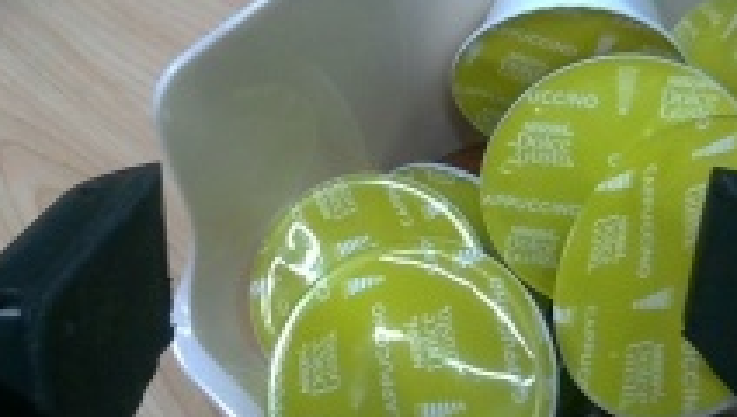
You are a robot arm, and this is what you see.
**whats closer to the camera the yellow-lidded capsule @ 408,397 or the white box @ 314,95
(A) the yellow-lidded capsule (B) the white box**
A

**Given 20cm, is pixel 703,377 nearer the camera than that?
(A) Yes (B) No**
A

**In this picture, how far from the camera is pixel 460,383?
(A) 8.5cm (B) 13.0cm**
B

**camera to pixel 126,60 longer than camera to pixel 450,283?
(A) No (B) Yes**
B

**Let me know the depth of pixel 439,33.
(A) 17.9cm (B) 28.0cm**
A

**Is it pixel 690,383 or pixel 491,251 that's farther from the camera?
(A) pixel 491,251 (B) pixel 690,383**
A

